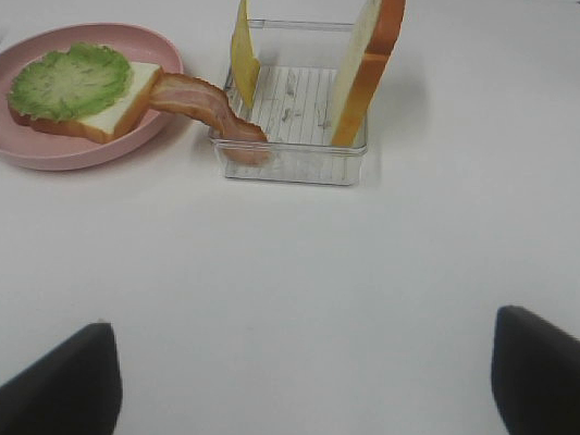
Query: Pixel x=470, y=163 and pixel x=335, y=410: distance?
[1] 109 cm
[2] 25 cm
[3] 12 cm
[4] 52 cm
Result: 2
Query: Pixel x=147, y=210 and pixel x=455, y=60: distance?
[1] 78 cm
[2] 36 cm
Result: 2
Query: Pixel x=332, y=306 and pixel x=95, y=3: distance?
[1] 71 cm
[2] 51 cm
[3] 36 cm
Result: 2
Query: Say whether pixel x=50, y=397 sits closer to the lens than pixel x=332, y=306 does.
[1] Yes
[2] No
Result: 1
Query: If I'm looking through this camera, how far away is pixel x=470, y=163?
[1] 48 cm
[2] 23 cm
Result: 1
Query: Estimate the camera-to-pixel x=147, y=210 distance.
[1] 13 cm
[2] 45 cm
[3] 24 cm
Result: 2
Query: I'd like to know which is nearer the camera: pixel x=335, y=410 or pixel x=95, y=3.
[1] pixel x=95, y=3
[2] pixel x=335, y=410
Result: 2
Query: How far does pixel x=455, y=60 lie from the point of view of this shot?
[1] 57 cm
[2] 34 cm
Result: 1
